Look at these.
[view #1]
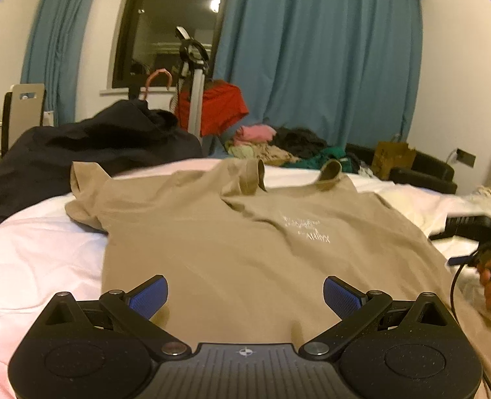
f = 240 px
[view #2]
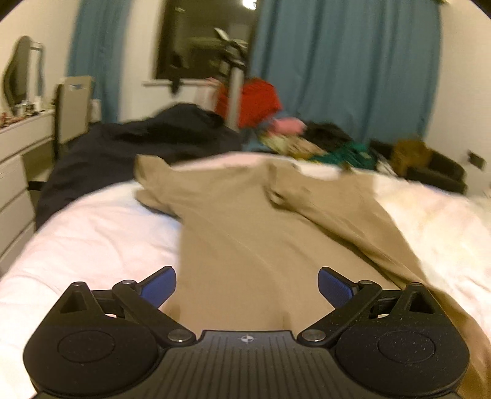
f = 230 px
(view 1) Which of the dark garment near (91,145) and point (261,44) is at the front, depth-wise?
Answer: dark garment near (91,145)
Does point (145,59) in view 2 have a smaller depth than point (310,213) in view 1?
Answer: no
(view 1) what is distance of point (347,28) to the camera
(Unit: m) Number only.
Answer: 1.316
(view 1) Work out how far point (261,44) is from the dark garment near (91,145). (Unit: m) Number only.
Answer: 1.324
